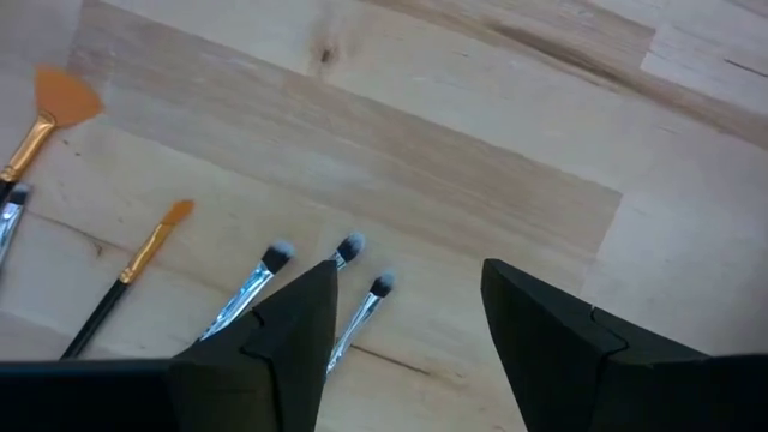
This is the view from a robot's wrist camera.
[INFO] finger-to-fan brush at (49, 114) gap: 15.7 centimeters
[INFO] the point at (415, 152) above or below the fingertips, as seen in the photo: above
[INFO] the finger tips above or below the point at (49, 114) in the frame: below
